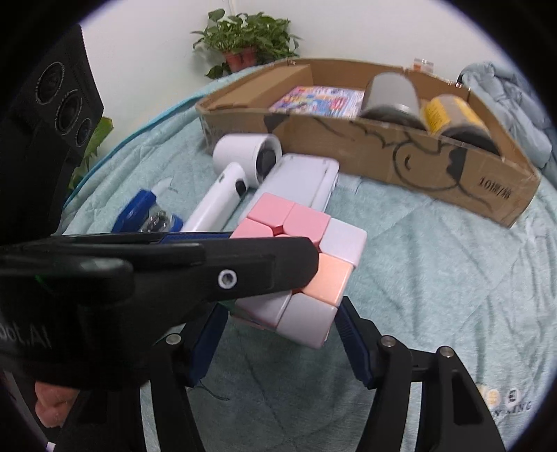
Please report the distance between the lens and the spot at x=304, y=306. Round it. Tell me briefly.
Roughly 9 cm.

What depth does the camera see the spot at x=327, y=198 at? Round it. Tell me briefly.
About 16 cm from the camera.

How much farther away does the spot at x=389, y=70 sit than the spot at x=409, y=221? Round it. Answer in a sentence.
The spot at x=389, y=70 sits 13 cm further back.

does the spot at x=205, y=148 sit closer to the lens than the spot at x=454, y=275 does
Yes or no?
No

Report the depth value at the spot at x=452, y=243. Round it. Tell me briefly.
Depth: 14 cm.

